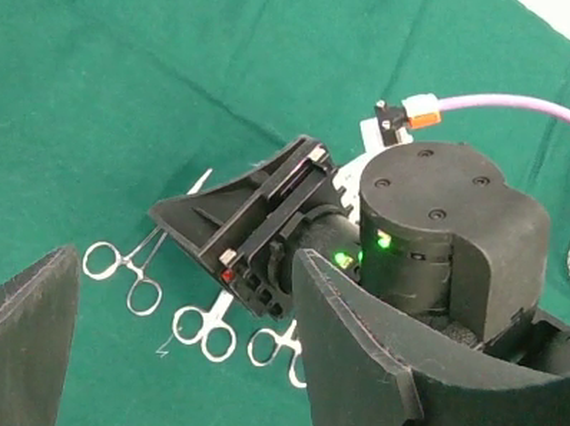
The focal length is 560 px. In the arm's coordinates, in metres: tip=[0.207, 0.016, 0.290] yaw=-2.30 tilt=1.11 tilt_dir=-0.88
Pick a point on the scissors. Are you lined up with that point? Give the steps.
Scissors: pixel (214, 319)
Where the gripper would land if lowered straight down: (93, 295)
Error right in the image ≈ 0.092 m
Error up in the image ≈ -0.017 m
Image right, in the arm's axes = (cos(yaw), sin(yaw)) = (cos(-2.30), sin(-2.30)) = (-0.666, -0.746)
Image up, in the arm's axes = (-sin(yaw), cos(yaw)) = (0.746, -0.666)
Move = error right × image right + error up × image up = 0.092 × (-0.666, -0.746) + (-0.017) × (0.746, -0.666) = (-0.074, -0.057) m
Goal = tip + move = (0.207, 0.016) + (-0.074, -0.057) = (0.133, -0.041) m
Length of the move = √((-0.074)² + (-0.057)²) = 0.093 m
Lined up (within 0.02 m)? 0.093 ≥ 0.02, so no
